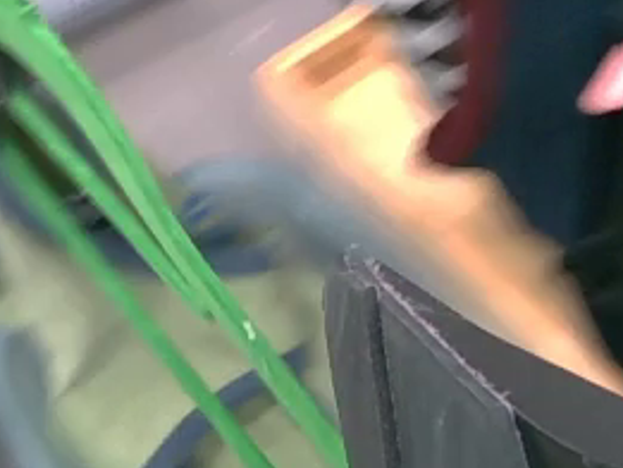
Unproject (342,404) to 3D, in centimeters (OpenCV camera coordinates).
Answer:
(0.4, 2.7, 15.6)

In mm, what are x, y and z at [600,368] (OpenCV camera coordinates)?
(166, 77, 591)

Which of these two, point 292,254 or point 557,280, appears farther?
point 557,280

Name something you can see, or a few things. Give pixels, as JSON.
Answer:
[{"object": "hanger", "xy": [96, 158]}]

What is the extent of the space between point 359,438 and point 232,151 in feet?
1.965

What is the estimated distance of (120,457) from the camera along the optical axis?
56.3cm

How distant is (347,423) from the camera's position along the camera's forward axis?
5.97 inches

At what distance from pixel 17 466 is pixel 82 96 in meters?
0.436

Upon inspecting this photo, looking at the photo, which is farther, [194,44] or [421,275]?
[194,44]

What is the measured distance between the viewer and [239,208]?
2.018ft

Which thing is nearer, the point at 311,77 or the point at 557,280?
the point at 557,280

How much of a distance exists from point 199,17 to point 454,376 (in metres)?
0.738

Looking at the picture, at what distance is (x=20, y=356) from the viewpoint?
59.7 cm

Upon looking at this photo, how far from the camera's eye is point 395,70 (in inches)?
29.99

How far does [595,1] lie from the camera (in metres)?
0.381

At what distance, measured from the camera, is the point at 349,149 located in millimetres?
671

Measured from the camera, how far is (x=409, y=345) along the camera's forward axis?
0.115 meters

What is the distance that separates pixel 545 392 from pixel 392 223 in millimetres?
576
